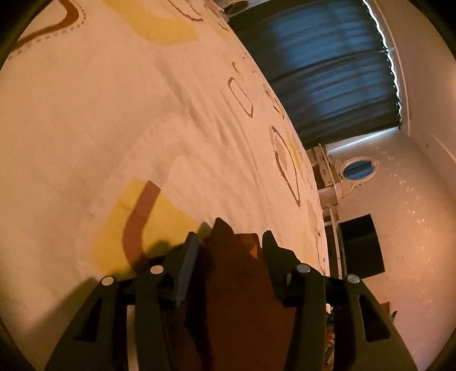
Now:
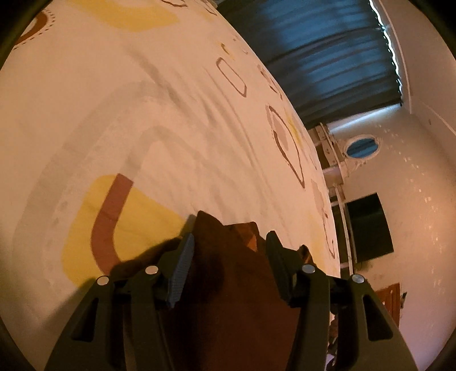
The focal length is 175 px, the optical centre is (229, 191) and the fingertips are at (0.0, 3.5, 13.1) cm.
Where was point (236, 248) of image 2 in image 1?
[239, 254]
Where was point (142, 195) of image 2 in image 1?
[168, 201]
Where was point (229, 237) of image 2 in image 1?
[237, 244]
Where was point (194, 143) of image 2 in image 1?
[210, 160]
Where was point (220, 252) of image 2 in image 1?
[225, 255]
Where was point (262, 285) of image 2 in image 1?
[261, 288]
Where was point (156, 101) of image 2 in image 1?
[180, 119]
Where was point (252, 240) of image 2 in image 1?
[253, 249]
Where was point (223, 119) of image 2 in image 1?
[233, 139]
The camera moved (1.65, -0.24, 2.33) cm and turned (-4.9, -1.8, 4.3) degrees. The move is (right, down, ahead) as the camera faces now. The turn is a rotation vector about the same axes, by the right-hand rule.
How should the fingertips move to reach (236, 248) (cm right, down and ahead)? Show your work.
Match in image 1: (239, 254)
Lens distortion: too large to triangulate
Depth: about 15.7 cm
Right of the camera: about 0.7 cm
Down from the camera: about 5.3 cm
Offset = (right, down, depth) - fingertips = (0.7, 5.3, 15.7) - (0.0, 3.5, 13.1) = (0.7, 1.8, 2.6) cm
Between the fingers? no
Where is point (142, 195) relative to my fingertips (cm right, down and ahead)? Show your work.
Match in image 1: (168, 201)
Lens distortion: too large to triangulate
Depth: about 11.1 cm
Right of the camera: about -6.0 cm
Down from the camera: about 0.3 cm
Offset = (right, down, depth) - fingertips = (-6.0, 0.3, 11.1) - (0.0, 3.5, 13.1) = (-6.0, -3.2, -2.0) cm
Between the fingers? no
